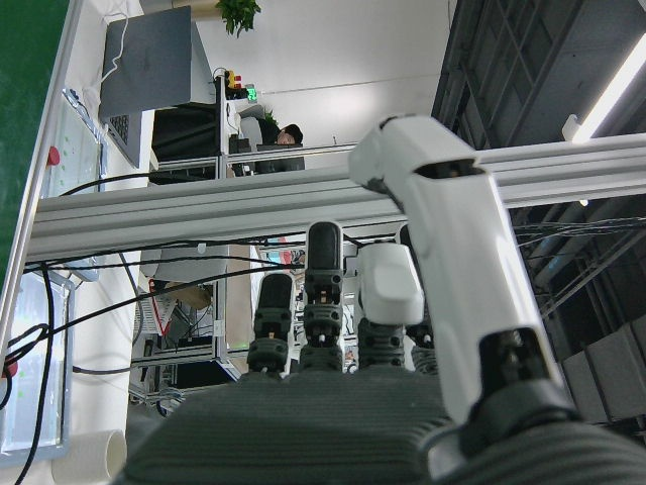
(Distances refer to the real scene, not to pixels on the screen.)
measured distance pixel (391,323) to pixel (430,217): 9 cm
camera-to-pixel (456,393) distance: 10 cm
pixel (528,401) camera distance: 9 cm
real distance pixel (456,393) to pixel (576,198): 48 cm
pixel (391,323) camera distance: 20 cm
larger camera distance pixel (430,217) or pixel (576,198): pixel (576,198)
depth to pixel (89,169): 86 cm
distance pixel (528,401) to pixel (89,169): 92 cm
